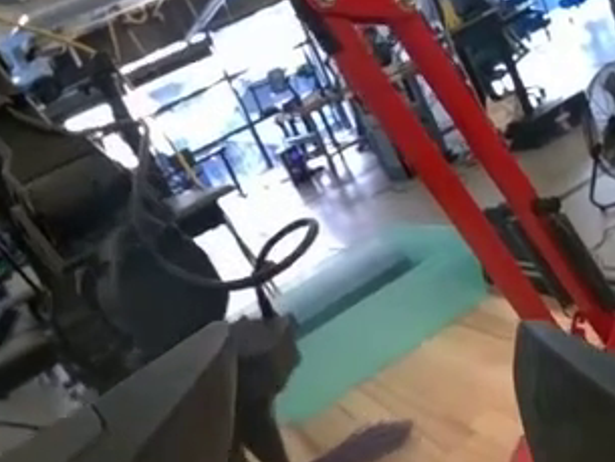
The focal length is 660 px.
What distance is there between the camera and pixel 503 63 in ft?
15.864

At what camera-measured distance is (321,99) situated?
16.878 ft

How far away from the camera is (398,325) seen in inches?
23.44

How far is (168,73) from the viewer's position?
487.6cm

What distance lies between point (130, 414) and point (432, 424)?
0.437 m

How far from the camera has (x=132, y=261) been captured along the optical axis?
35.6 centimetres

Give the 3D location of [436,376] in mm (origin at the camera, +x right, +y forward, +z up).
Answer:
(107, 537, -120)

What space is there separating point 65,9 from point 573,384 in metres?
5.191

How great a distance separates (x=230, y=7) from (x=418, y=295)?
4.872m

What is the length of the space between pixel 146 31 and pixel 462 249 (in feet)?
15.681

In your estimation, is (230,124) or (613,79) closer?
(613,79)

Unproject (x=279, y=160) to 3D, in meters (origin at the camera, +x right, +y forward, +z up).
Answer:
(-0.213, 5.042, 0.540)

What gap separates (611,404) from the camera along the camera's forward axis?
0.077m

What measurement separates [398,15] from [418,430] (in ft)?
1.058

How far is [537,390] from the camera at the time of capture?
96 millimetres

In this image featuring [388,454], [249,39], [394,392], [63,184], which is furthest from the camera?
[249,39]

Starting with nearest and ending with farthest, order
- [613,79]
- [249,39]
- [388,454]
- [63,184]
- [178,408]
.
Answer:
[178,408] → [63,184] → [388,454] → [613,79] → [249,39]

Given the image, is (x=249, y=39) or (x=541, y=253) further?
(x=249, y=39)

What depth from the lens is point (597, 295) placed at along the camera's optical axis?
30.0cm

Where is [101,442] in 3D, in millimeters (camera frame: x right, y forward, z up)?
(-20, 65, -21)

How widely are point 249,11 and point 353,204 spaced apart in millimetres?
1750

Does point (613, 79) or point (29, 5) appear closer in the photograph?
point (613, 79)

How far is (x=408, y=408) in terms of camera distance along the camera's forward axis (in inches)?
20.19
